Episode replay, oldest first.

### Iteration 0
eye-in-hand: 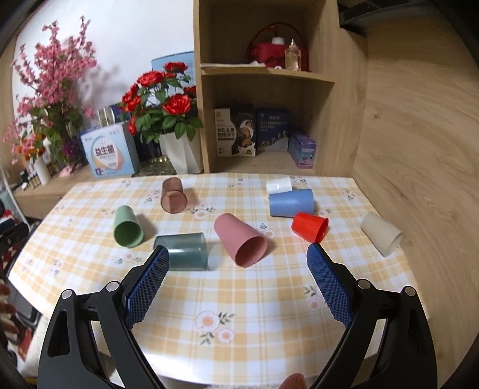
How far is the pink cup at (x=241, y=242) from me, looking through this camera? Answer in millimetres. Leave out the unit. 302

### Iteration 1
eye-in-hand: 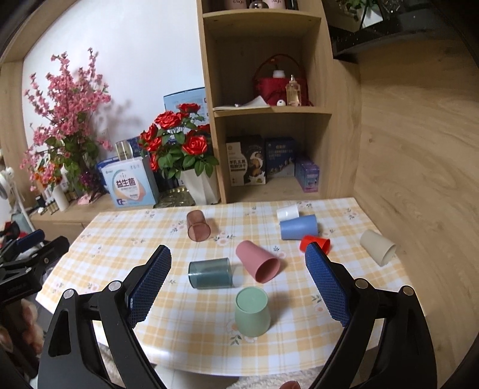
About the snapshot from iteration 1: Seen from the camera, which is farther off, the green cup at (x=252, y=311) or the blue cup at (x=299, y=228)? blue cup
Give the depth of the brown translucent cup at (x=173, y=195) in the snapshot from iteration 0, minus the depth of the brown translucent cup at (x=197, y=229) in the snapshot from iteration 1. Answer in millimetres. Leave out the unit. -86
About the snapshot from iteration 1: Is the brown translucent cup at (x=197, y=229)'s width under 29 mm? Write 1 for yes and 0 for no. 0
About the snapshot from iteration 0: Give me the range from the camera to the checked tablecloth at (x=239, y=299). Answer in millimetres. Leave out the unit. 282
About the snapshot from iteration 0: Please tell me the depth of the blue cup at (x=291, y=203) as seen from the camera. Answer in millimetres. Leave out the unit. 414
